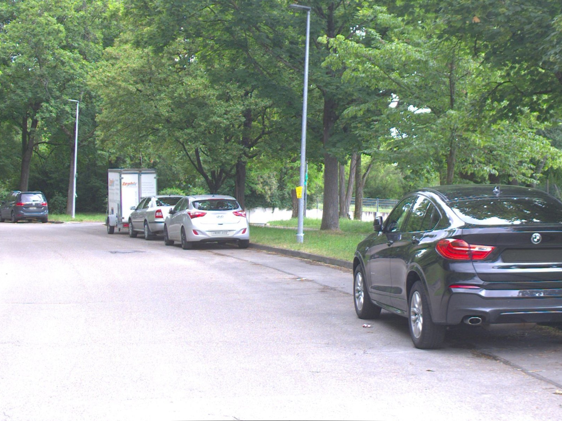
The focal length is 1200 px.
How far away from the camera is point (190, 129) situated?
4232 cm

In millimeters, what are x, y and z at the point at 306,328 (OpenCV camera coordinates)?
(293, 1369, 13991)

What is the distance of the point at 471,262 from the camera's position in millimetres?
11333

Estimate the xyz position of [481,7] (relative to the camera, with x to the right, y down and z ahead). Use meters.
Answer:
(2.56, -2.58, 15.41)

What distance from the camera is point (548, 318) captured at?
36.8 ft

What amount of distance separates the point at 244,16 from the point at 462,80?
12.2m

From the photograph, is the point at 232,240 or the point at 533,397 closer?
the point at 533,397

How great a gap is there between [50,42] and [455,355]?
169 feet

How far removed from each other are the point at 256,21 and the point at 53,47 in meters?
29.9

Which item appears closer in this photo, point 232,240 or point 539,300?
point 539,300

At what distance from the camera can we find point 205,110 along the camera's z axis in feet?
139

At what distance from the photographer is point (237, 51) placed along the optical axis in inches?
1417

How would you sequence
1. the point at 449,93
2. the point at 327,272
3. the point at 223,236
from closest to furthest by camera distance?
the point at 327,272, the point at 449,93, the point at 223,236

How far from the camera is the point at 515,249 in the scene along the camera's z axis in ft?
37.3

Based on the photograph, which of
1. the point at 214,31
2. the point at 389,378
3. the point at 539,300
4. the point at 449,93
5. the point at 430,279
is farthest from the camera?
the point at 214,31

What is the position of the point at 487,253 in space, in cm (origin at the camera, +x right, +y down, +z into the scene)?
(192, 40, 1121)

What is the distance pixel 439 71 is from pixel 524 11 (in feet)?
27.7

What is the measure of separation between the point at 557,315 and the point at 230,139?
31.2m

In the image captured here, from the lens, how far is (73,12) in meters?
61.4

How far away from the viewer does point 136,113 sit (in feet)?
145

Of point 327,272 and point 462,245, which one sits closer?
point 462,245

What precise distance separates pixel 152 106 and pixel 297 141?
526cm

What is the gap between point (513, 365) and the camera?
11171 mm
